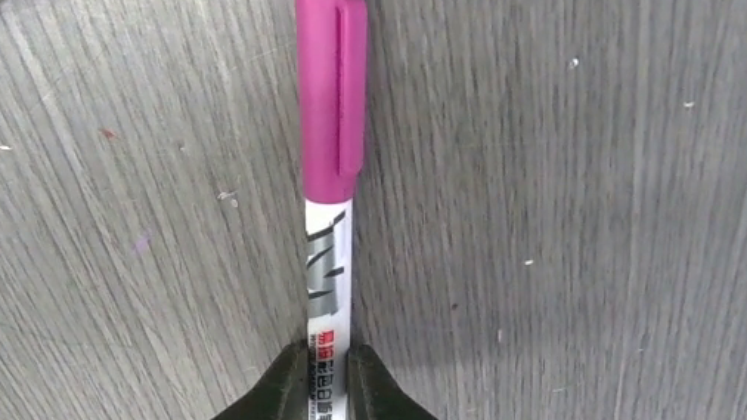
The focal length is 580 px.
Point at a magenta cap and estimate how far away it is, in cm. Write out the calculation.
Position in the image: (329, 2)
Edges: (300, 87), (365, 87)
Apparent size = 365 − 300 = 65 px
Actual size ≈ 1.2 cm
Distance from the camera = focal length × actual size / apparent size = 580 × 1.2 / 65 = 10.7 cm
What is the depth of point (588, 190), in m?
0.129
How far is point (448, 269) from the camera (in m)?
0.139
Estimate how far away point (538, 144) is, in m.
0.123
